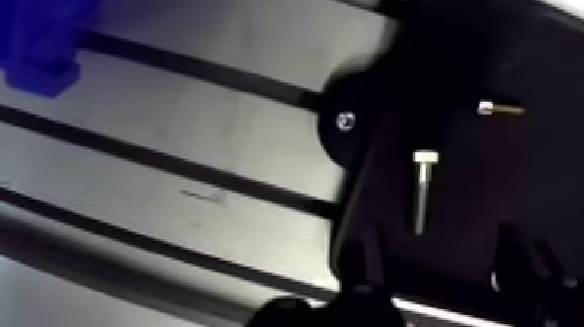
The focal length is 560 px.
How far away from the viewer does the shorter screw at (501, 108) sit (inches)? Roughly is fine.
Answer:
9 inches
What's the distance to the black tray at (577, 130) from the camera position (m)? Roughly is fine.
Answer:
0.23 meters
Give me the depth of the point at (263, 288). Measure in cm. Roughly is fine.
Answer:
29 centimeters
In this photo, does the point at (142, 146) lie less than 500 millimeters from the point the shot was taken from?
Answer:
Yes
